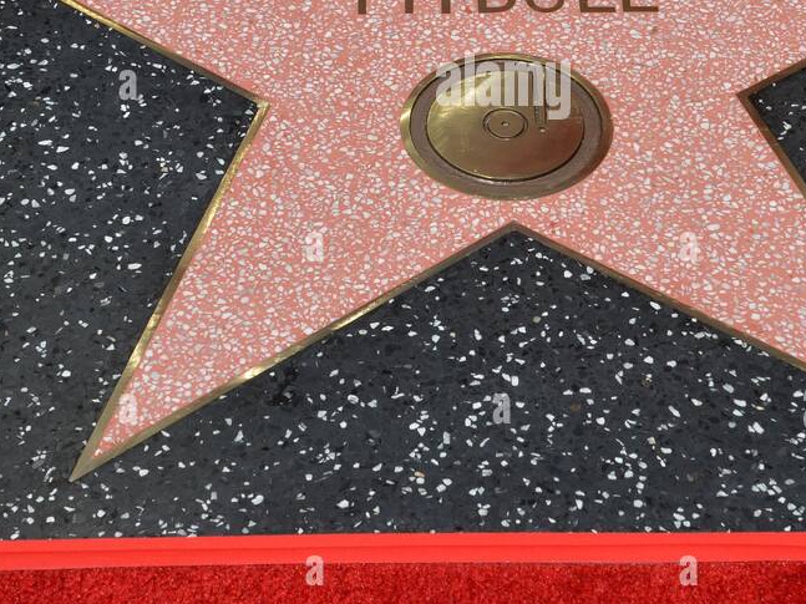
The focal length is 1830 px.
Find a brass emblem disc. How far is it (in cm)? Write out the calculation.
Pixel: (505, 126)
Opposite edges: (401, 122), (609, 131)
Size in pixels = √((609 − 401)² + (131 − 122)²) = 208 px
Physical size ≈ 14.8 cm
Depth = focal length × physical size / size in pixels = 1830 × 14.8 / 208 = 130.2 cm
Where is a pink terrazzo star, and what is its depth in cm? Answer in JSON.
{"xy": [363, 70], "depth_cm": 133.4}
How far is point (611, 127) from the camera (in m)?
1.31
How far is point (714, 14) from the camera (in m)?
1.37
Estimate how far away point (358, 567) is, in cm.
114.2
